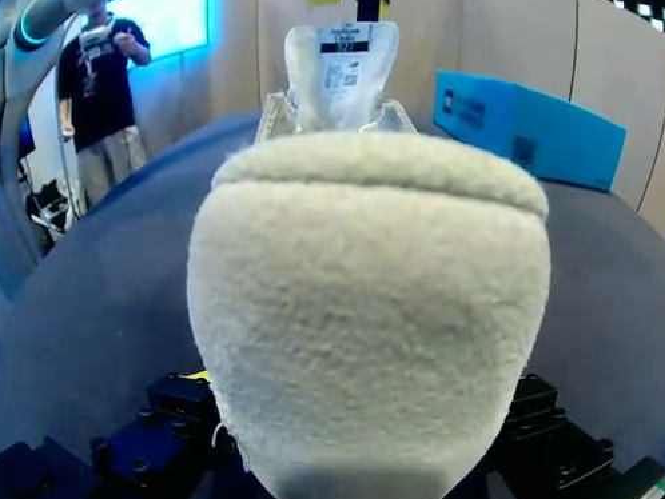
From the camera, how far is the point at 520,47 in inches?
44.79

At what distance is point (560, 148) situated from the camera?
31.6cm

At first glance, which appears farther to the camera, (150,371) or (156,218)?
(156,218)

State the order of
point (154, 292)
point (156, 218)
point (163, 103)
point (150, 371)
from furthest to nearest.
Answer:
point (163, 103) → point (156, 218) → point (154, 292) → point (150, 371)

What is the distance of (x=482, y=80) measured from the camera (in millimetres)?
358

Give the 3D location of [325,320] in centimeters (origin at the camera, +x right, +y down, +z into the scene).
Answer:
(-0.1, 1.1, 4.3)

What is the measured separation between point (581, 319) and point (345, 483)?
0.654ft

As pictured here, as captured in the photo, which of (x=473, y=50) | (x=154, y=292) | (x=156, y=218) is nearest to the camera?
(x=154, y=292)

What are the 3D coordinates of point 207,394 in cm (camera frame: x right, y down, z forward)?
(-3.5, 3.9, 6.5)

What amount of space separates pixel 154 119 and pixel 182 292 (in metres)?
2.33

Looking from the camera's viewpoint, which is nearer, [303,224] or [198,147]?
[303,224]

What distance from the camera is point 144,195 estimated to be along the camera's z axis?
33.4cm

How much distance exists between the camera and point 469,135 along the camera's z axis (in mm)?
440

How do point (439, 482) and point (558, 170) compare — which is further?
point (558, 170)

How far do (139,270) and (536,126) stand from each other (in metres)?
0.51

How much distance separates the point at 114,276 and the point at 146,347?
103 mm

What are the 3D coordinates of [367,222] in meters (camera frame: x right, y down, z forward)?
(0.005, -0.004, 0.041)

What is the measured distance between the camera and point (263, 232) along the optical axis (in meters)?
0.04

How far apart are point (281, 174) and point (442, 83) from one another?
67.1 centimetres

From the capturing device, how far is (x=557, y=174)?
0.34 m

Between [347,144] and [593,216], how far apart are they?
419mm

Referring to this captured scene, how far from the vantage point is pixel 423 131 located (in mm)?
545

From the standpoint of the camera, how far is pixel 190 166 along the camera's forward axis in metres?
0.41
